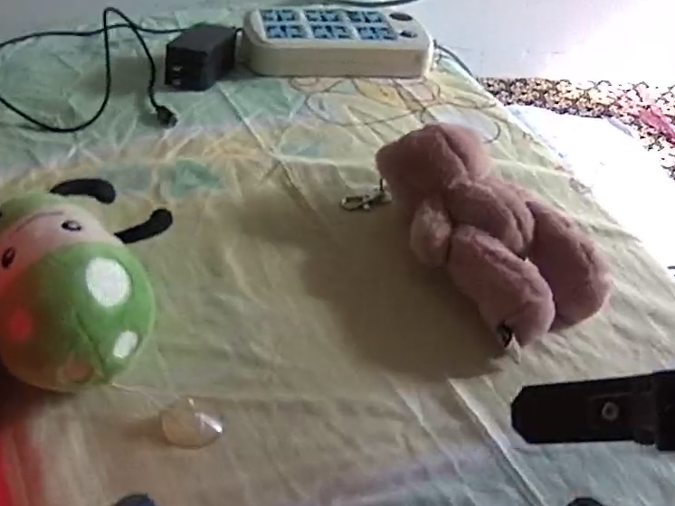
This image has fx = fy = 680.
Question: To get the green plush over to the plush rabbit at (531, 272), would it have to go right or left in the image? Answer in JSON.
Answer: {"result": "right"}

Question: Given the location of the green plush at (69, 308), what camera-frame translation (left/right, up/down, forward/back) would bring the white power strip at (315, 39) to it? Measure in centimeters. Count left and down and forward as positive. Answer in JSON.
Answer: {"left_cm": 7.7, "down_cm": 24.8, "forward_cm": -28.2}

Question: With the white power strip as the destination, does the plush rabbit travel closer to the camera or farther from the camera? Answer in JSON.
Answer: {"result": "farther"}

